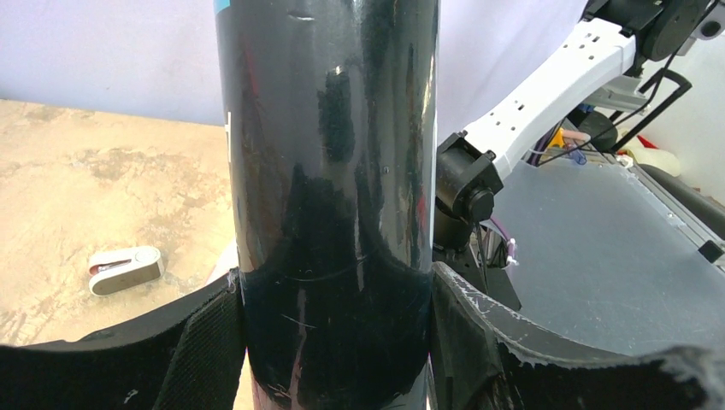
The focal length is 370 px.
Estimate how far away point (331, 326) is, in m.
0.097
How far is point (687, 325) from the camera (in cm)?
48.0
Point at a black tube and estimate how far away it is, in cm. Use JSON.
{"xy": [328, 84], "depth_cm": 8.0}
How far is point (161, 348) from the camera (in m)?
0.076
